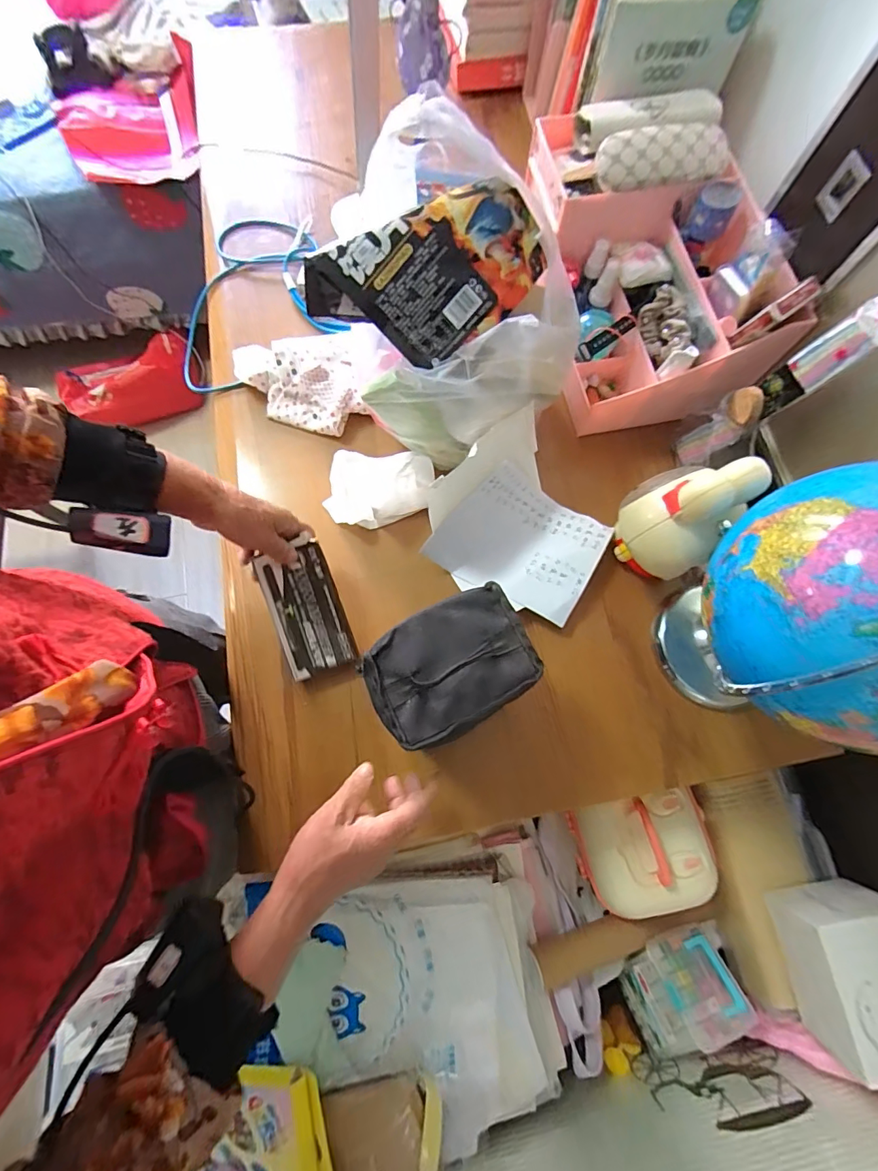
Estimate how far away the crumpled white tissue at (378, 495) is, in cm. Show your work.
Edges: (329, 481), (435, 481)
Real size ~ 13.3 cm
Size in pixels = 435 - 329 = 106 px
Focal length ~ 470 px
Depth = focal length * real size / size in pixels = 470 * 13.3 / 106 = 59.0 cm
